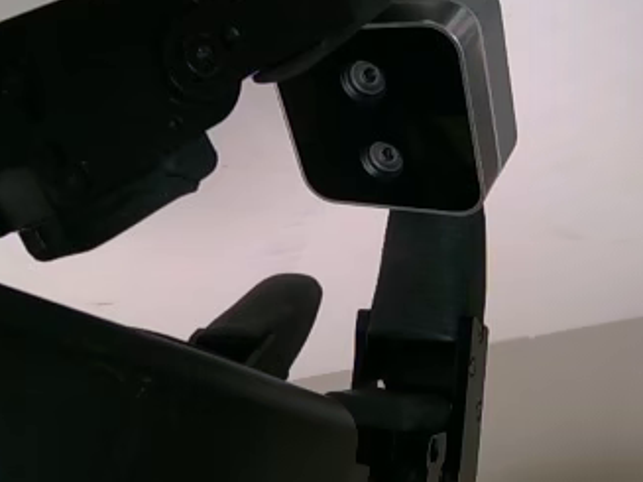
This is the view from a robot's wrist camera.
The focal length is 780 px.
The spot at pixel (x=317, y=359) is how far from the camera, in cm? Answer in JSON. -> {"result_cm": 66.7}
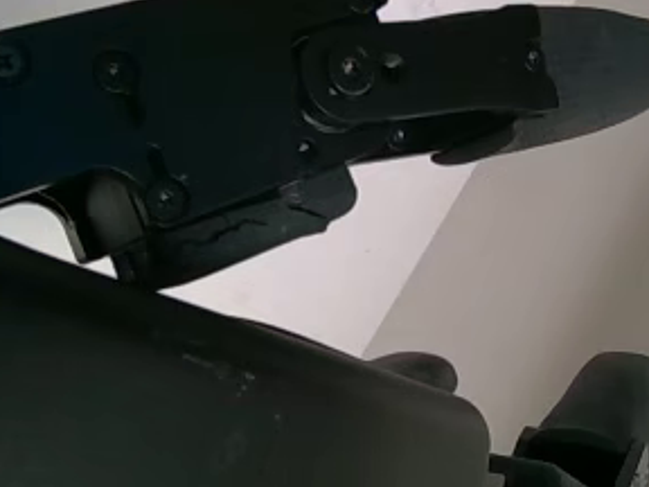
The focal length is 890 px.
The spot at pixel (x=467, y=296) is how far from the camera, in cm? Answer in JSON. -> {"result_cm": 69.9}
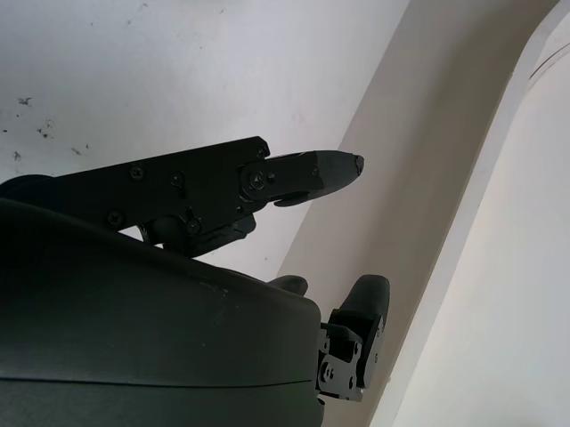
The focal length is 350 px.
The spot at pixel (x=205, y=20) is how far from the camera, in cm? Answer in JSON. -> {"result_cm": 28.3}
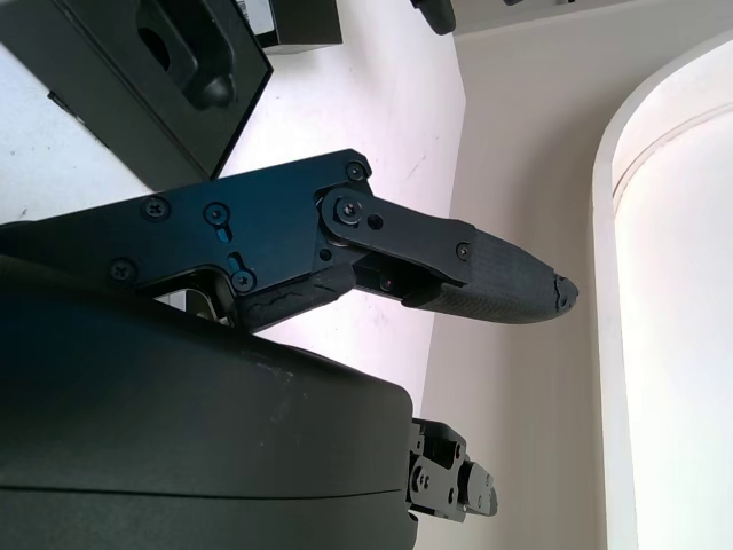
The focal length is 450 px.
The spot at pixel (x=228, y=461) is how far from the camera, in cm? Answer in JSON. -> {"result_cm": 6.1}
